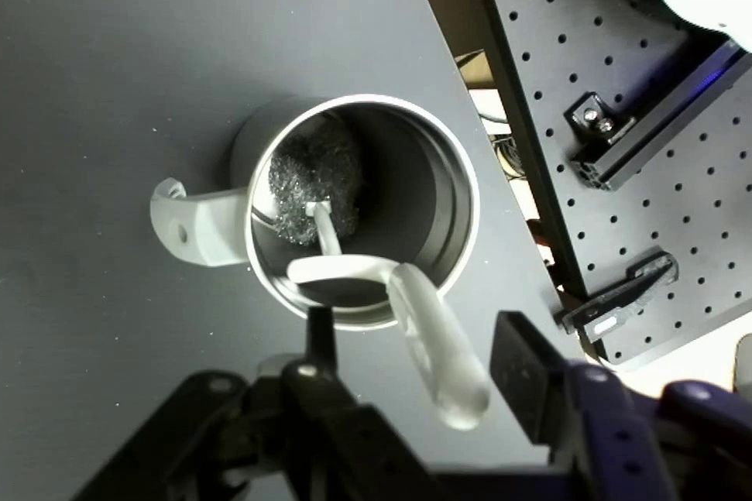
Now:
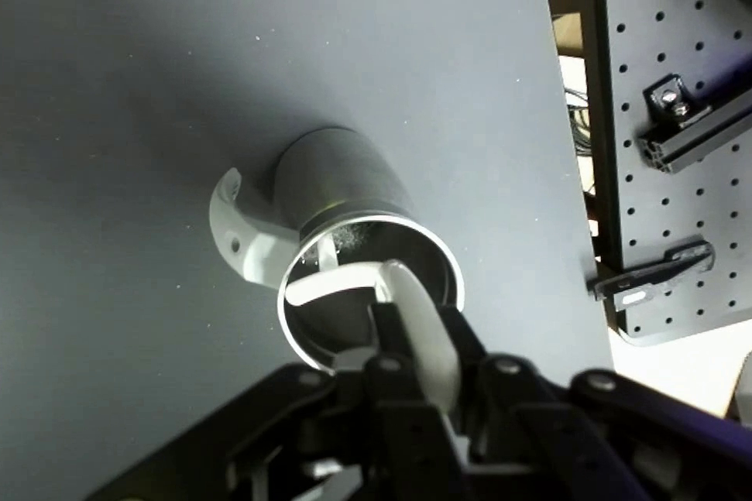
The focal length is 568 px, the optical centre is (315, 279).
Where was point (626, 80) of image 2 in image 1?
[543, 106]
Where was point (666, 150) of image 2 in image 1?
[601, 168]
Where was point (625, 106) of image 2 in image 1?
[549, 132]
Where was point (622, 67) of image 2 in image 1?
[536, 94]
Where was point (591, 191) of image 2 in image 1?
[535, 217]
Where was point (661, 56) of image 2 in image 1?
[572, 77]
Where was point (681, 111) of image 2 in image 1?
[605, 127]
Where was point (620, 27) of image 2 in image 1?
[525, 56]
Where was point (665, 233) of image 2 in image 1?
[621, 251]
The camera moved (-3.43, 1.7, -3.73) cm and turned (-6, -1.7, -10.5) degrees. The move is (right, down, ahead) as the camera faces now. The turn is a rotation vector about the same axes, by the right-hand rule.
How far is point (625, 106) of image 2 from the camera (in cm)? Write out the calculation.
In image 1: (549, 132)
Lens distortion: small
Without the rotation = (549, 132) rotated by (6, 1.7, 10.5) degrees = (606, 114)
Parallax in x = 606 - 625 = -19 px
Pixels from centre = 606 - 315 = 291 px
Depth = (focal length * move right - pixels from centre * move ahead) / parallax = (568 * (-3.43) - 291 * (-3.73)) / (-19) = (-1948.24 - (-1085.43)) / (-19) = -862.81 / (-19) = 45.4 cm
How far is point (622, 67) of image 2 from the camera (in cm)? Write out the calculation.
In image 1: (536, 94)
Lens distortion: small
Without the rotation = (536, 94) rotated by (6, 1.7, 10.5) degrees = (602, 71)
Parallax in x = 602 - 622 = -20 px
Pixels from centre = 602 - 315 = 287 px
Depth = (focal length * move right - pixels from centre * move ahead) / parallax = (568 * (-3.43) - 287 * (-3.73)) / (-20) = (-1948.24 - (-1070.51)) / (-20) = -877.73 / (-20) = 43.9 cm
